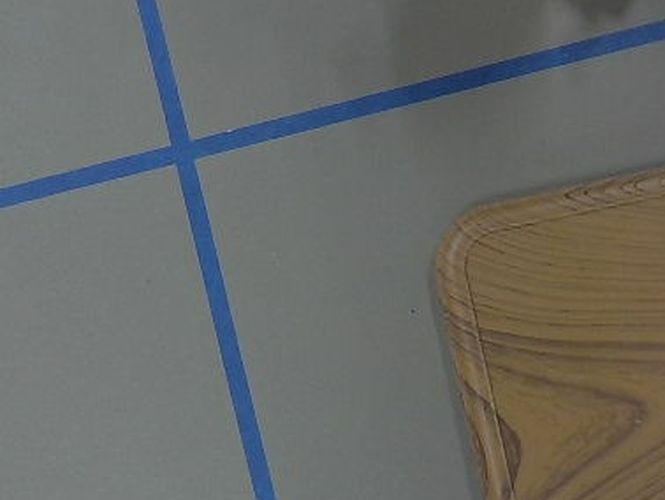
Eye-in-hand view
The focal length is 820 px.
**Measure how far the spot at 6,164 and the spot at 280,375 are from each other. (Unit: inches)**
7.3 in.

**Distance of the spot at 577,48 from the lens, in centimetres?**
42.0 cm.

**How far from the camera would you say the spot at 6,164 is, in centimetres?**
44.5 cm.

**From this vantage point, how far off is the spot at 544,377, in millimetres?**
402 mm.

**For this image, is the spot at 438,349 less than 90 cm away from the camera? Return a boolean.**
True

